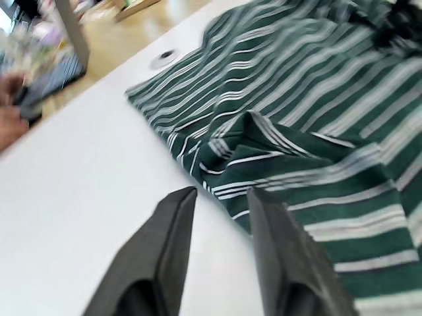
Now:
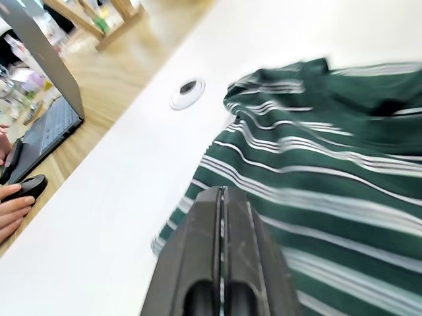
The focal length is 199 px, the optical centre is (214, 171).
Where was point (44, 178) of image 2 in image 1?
[41, 112]
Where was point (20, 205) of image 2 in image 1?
[16, 125]
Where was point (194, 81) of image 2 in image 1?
[172, 52]
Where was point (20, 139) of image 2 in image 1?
[27, 84]
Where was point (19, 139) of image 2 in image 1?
[26, 84]
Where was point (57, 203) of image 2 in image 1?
[47, 127]
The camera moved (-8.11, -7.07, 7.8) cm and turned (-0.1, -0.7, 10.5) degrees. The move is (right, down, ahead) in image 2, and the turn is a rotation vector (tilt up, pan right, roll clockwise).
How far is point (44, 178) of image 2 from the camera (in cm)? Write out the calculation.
Same point in image 1: (41, 112)
Lens distortion: small
Without the rotation = (41, 112) rotated by (0.1, 0.7, -10.5) degrees = (37, 144)
Shift in y = 144 - 178 = -34 px
Pixels from centre = 144 - 171 = -27 px
Depth = (focal length · move down - pixels from centre · move ahead) / shift = (199 · (-7.07) - (-27) · 7.8) / (-34) = (-1406.93 - (-210.6)) / (-34) = -1196.33 / (-34) = 35.2 cm
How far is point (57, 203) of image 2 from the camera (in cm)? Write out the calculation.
Same point in image 1: (47, 127)
Lens distortion: small
Without the rotation = (47, 127) rotated by (0.1, 0.7, -10.5) degrees = (46, 158)
Shift in y = 158 - 203 = -45 px
Pixels from centre = 158 - 171 = -13 px
Depth = (focal length · move down - pixels from centre · move ahead) / shift = (199 · (-7.07) - (-13) · 7.8) / (-45) = (-1406.93 - (-101.4)) / (-45) = -1305.53 / (-45) = 29.0 cm
